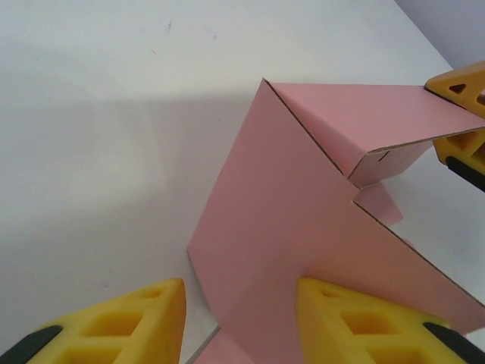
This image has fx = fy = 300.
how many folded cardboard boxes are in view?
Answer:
There is one folded cardboard box.
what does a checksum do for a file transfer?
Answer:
It lets the receiver check whether the data was corrupted along the way.
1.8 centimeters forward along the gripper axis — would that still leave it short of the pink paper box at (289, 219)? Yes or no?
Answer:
No.
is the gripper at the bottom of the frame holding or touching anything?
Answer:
Possibly touching the folded cardboard
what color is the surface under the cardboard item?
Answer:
The surface is white or light grey.
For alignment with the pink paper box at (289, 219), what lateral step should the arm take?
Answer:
Right: 1.3 centimeters.
